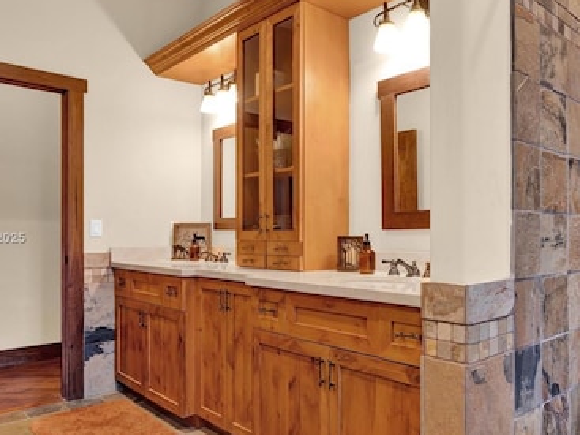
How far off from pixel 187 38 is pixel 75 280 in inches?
70.2

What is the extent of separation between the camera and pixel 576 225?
1765 mm

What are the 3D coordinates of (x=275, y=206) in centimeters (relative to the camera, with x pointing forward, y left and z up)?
(280, 7, 6)

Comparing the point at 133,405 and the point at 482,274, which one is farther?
the point at 133,405

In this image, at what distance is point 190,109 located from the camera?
403 cm

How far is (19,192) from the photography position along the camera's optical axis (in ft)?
14.5

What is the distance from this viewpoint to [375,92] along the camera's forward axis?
2651mm

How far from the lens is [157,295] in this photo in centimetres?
309

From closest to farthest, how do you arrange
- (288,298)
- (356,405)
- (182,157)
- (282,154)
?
(356,405) < (288,298) < (282,154) < (182,157)

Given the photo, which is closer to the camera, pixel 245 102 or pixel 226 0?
pixel 245 102

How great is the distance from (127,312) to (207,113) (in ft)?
5.32

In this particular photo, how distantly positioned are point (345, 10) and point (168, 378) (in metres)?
2.34

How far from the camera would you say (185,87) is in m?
4.02

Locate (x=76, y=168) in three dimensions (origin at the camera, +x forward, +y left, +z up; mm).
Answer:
(3471, 1428, 325)

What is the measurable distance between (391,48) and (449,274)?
59.4 inches

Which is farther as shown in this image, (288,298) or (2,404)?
(2,404)

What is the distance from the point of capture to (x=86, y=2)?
3.61 m

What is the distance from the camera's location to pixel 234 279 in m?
2.52

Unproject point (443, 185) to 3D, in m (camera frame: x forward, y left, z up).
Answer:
(1.42, -0.45, 0.09)

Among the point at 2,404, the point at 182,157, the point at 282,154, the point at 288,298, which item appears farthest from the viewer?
the point at 182,157

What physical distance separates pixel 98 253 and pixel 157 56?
1477mm

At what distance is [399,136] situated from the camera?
99.3 inches

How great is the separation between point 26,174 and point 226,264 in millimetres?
2229
